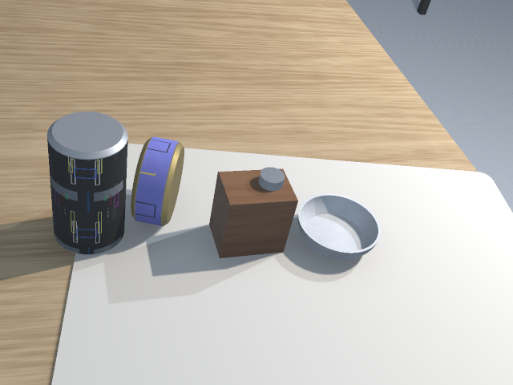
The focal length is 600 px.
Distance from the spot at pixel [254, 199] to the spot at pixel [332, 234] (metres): 0.122
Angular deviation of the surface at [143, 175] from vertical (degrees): 45
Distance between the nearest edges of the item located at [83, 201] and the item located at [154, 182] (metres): 0.005
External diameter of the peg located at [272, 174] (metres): 0.024
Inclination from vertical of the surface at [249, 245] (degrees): 0
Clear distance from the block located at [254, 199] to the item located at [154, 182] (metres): 0.039
